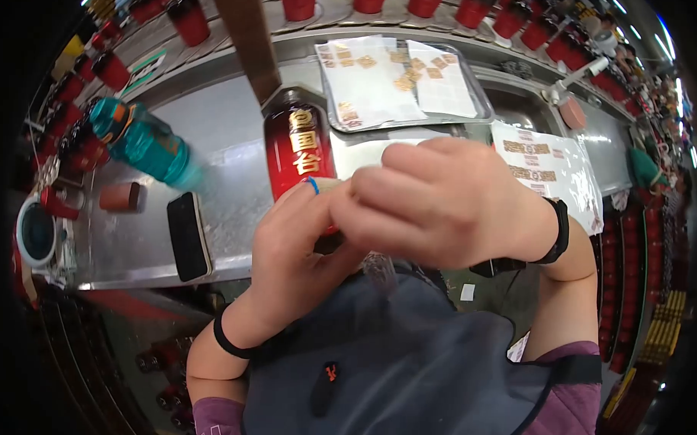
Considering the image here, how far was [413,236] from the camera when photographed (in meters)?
0.108

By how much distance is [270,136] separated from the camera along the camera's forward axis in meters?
0.262

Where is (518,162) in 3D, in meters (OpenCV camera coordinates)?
(0.364, -0.122, 0.402)

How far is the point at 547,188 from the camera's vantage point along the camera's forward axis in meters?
0.403

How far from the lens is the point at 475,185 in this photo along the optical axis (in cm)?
10.3

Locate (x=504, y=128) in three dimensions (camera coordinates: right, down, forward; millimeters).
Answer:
(339, -198, 405)

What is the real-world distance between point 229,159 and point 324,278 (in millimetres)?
326

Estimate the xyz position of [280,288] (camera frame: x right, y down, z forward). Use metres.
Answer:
(-0.049, 0.050, 0.158)

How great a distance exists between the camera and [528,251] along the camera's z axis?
0.460ft

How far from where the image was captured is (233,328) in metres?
0.197

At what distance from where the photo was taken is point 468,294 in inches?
40.06

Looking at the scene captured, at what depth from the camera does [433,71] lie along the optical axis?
16.85 inches

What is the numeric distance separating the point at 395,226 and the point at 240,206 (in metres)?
0.328

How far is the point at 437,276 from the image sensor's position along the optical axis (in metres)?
0.467
